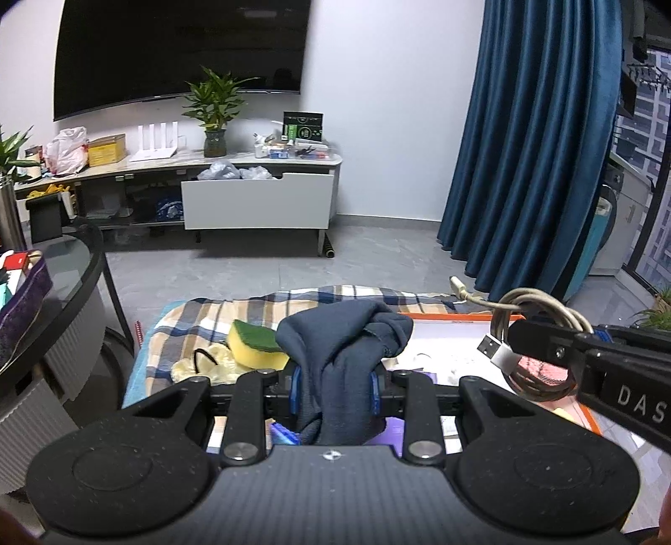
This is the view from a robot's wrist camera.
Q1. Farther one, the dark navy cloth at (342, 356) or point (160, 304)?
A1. Point (160, 304) is more distant.

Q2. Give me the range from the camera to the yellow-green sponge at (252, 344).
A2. Around 32.2 cm.

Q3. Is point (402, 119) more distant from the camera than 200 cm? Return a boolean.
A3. false

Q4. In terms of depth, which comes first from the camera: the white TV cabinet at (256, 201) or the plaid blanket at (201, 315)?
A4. The plaid blanket, it seems.

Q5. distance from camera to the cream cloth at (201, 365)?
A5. The cream cloth at (201, 365) sits about 33.5 cm away.

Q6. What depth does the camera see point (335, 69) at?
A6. 133.5 cm.

